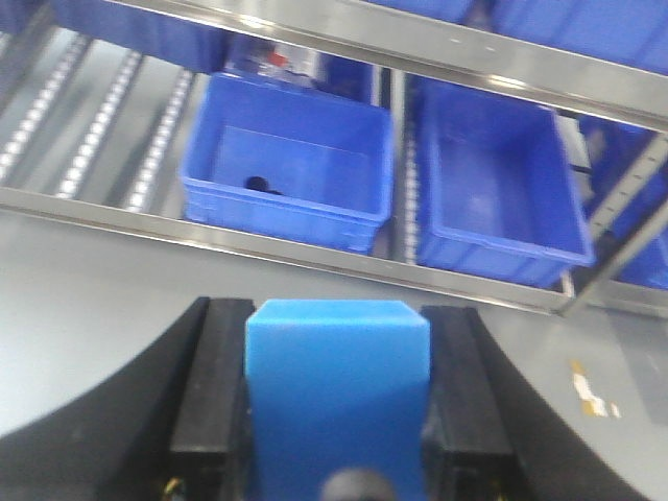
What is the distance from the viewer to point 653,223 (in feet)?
3.27

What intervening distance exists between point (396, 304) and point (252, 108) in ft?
3.93

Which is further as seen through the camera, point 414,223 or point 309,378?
point 414,223

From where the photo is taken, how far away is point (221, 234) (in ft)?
3.82

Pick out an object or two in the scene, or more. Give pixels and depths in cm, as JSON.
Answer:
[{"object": "bright blue block", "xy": [337, 406], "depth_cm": 10.0}]

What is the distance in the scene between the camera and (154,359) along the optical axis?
89mm

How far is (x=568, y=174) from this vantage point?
3.898 feet

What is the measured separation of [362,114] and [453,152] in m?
0.32

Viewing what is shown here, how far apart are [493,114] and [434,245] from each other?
46.3 cm

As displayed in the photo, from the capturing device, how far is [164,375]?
0.08 m

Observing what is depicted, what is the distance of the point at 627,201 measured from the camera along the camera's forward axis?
1.07 metres

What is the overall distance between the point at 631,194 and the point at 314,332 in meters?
1.14

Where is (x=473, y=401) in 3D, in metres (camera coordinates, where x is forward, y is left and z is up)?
(0.083, -0.024, -0.028)

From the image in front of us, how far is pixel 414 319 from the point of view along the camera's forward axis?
0.323ft

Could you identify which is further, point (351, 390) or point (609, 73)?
point (609, 73)

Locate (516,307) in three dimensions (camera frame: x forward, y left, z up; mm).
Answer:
(1268, -476, -196)

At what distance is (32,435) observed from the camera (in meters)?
0.07

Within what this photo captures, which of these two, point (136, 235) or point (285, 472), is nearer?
point (285, 472)
